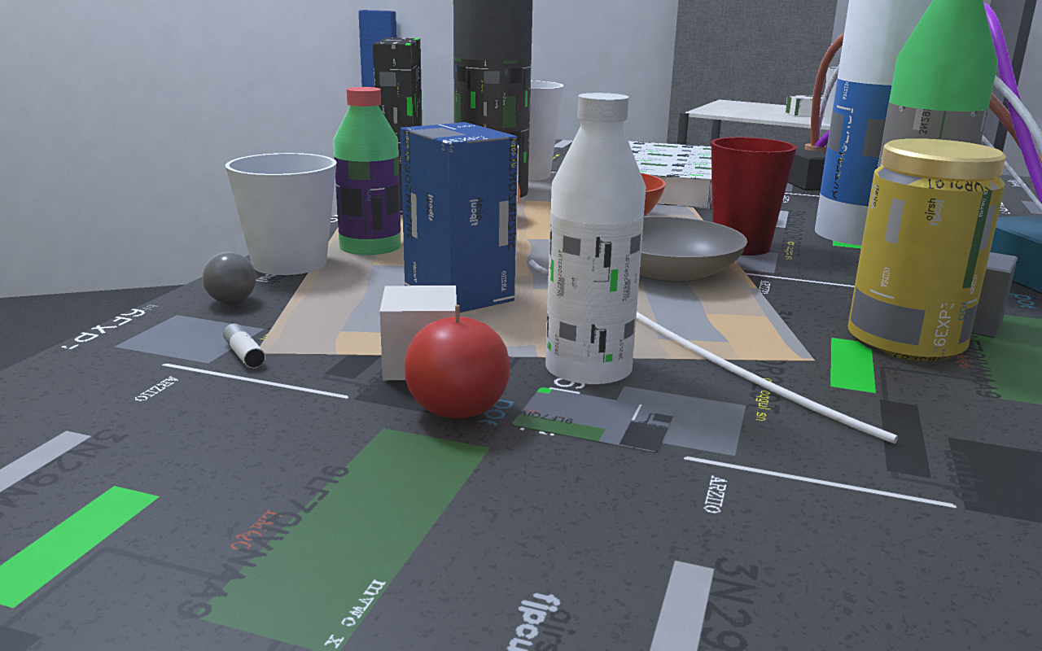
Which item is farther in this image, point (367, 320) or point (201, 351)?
point (367, 320)

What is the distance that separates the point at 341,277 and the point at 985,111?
0.545 metres

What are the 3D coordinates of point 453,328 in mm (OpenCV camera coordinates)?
(-39, 2, 501)

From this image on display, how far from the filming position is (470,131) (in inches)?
26.45

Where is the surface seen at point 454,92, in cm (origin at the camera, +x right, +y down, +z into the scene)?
(-7.5, -26.4, 99.9)

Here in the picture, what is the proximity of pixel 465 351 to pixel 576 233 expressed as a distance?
0.104 metres

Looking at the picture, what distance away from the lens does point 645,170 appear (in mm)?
1026

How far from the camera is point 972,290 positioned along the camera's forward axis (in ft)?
1.948

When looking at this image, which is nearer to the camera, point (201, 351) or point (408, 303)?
point (408, 303)

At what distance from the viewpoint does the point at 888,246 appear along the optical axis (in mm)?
596

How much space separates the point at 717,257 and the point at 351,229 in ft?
1.077

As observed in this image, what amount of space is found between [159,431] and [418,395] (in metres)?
0.147

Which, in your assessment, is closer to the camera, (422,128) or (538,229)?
(422,128)

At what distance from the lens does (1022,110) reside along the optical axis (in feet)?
2.568

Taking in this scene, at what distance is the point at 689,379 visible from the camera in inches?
22.71

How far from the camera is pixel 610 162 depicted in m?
0.522

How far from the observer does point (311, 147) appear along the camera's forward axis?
324.2 centimetres
